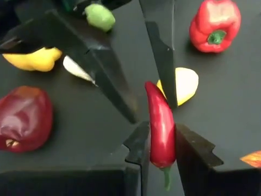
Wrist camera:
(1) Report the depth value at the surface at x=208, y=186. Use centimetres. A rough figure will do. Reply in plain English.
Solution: Roughly 6 cm from the viewpoint.
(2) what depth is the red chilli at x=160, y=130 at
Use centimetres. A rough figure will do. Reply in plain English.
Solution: 10 cm from the camera.
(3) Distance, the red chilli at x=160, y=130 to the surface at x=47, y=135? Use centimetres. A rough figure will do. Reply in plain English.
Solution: I get 19 cm.
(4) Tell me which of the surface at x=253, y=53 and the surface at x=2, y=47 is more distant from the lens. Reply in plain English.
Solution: The surface at x=253, y=53 is further away.
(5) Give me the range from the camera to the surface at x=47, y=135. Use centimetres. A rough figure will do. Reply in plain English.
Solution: The surface at x=47, y=135 sits about 24 cm away.
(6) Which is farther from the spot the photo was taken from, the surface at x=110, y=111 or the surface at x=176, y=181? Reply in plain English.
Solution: The surface at x=110, y=111 sits farther back.
